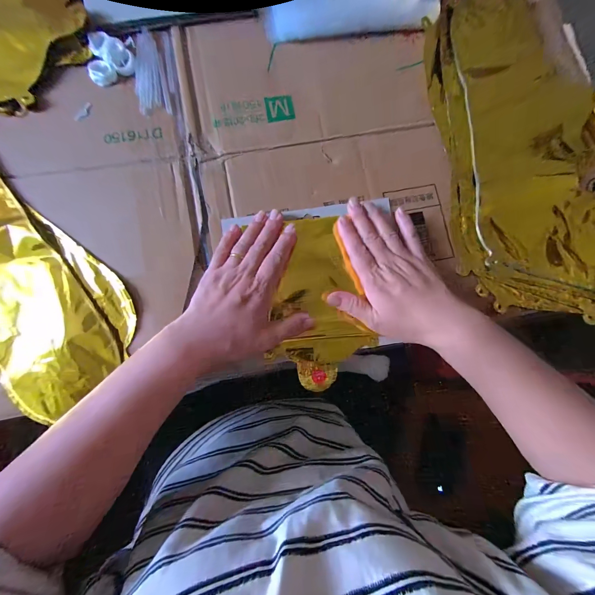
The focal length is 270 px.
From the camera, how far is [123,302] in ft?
0.911

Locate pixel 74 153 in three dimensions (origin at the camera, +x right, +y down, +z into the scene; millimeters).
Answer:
(-244, -157, 296)

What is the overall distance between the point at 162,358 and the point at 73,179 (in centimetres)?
21.7

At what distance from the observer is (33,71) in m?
0.312

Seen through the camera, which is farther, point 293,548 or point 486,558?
point 486,558

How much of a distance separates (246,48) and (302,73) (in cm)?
7.6

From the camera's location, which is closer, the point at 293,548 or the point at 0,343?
the point at 293,548

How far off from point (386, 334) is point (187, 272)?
218mm

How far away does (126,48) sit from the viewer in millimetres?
319

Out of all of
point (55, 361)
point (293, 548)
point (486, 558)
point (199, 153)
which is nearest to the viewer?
point (293, 548)

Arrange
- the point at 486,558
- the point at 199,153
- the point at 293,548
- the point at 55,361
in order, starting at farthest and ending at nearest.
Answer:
the point at 199,153
the point at 55,361
the point at 486,558
the point at 293,548

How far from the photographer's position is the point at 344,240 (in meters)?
0.293

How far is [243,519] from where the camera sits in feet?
0.694

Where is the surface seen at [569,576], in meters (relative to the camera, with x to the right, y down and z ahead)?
(0.181, 0.185, 0.180)

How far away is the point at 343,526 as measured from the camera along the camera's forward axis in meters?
0.189

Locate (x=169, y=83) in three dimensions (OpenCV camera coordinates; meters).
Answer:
(-0.152, -0.255, 0.323)

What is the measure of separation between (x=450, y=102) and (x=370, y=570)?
1.494 feet

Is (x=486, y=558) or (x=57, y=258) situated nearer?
(x=486, y=558)

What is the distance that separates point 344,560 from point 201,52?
50.9 cm

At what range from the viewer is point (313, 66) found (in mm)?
330

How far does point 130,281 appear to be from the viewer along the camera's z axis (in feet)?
0.933

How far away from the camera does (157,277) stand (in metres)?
0.287

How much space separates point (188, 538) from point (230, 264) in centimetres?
22.0
